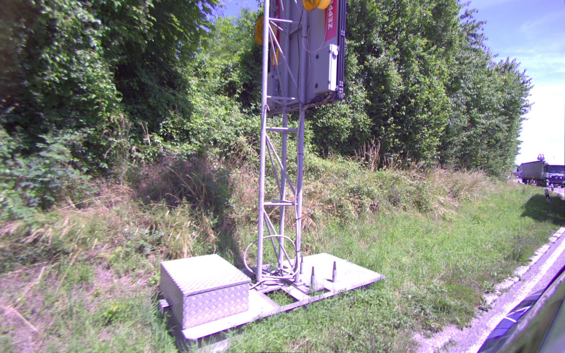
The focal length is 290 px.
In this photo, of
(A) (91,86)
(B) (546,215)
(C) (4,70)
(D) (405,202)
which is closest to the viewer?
(C) (4,70)

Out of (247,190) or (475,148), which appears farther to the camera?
(475,148)

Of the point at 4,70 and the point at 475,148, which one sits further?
the point at 475,148

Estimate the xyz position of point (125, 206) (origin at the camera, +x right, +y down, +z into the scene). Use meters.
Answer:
(-2.31, 0.48, 4.41)

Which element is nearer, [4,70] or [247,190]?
[4,70]

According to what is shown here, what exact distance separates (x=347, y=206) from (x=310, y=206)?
0.83 meters

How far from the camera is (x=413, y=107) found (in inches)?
365

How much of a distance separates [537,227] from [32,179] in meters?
10.8

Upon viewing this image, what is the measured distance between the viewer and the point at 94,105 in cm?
449

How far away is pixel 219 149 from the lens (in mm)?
5702

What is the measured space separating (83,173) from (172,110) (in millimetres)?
2054

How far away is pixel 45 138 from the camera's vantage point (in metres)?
3.75

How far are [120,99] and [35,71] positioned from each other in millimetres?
1531

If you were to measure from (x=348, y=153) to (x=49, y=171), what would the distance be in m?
7.90

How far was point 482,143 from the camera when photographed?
19.1 meters

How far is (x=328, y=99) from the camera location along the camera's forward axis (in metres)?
3.10

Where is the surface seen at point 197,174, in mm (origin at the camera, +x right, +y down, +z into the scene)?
(-1372, 24, 4902)

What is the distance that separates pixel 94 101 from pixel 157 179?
1511 mm

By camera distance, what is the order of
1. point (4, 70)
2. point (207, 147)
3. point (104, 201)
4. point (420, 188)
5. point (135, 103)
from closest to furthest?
1. point (4, 70)
2. point (104, 201)
3. point (135, 103)
4. point (207, 147)
5. point (420, 188)

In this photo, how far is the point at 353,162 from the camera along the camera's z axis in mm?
8852

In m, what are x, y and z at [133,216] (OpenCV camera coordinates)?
(-2.10, 0.60, 4.21)

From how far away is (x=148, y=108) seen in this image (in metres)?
5.57

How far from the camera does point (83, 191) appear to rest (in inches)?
169
